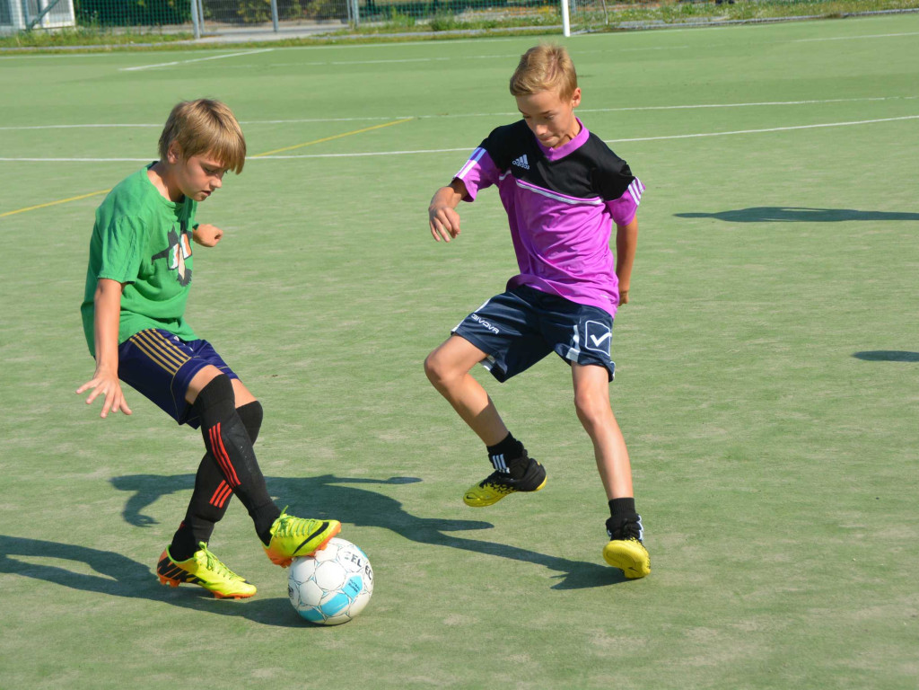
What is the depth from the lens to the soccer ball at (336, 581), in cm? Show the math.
Edge pixels: (332, 538), (332, 625)
Real span across the line of sight ≈ 25.3 cm
Apparent span = 625 - 538 = 87 px
Focal length ≈ 2560 px
Depth = focal length × real span / apparent span = 2560 × 25.3 / 87 = 744.5 cm
